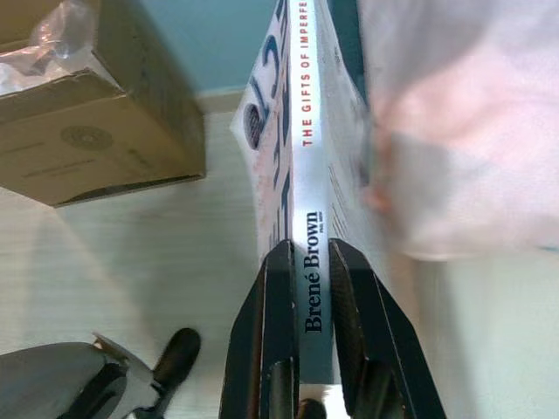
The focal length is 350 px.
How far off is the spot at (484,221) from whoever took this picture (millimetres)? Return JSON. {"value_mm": 233}
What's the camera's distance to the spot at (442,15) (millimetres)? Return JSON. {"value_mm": 261}
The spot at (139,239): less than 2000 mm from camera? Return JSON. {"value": true}
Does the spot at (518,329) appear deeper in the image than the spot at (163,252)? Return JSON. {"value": false}
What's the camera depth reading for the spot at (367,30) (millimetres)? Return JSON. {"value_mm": 380}
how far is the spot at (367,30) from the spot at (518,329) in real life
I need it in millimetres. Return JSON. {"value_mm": 317}
